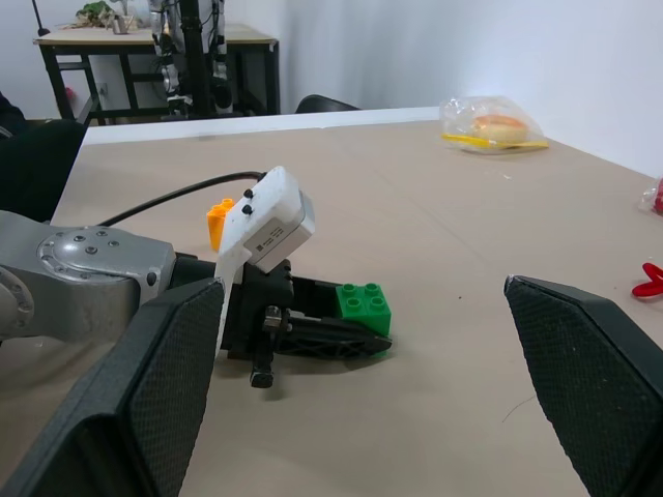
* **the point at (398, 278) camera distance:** 34.9 cm.
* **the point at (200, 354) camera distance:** 8.3 cm.
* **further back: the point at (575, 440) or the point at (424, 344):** The point at (424, 344).
